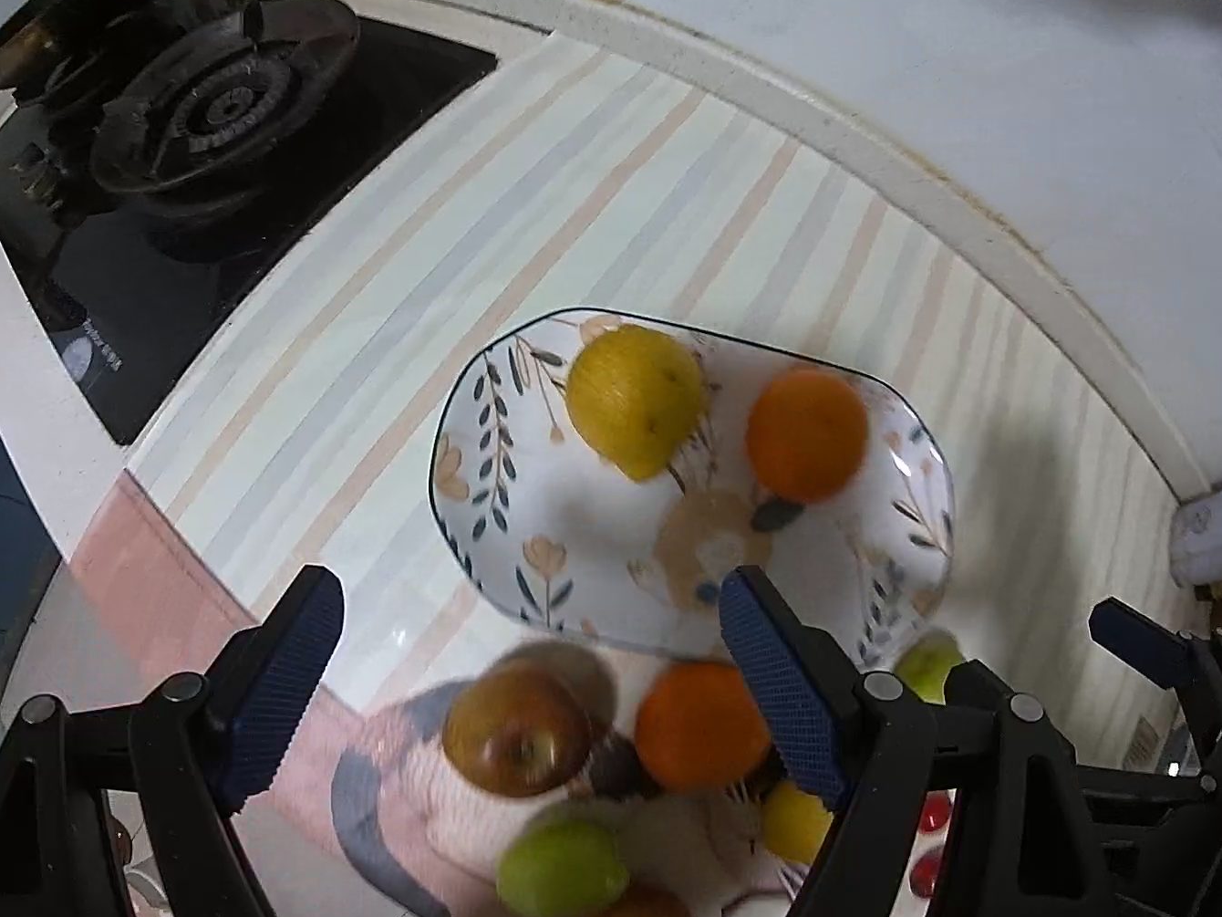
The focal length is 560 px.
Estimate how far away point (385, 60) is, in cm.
39.0
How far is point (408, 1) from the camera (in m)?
0.426
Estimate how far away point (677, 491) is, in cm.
27.0
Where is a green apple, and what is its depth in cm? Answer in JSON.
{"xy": [562, 870], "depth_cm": 18.1}
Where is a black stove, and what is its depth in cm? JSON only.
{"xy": [182, 149], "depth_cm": 33.3}
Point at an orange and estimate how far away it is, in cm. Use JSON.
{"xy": [810, 421], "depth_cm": 22.7}
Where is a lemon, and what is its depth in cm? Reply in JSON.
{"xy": [633, 388], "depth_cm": 22.4}
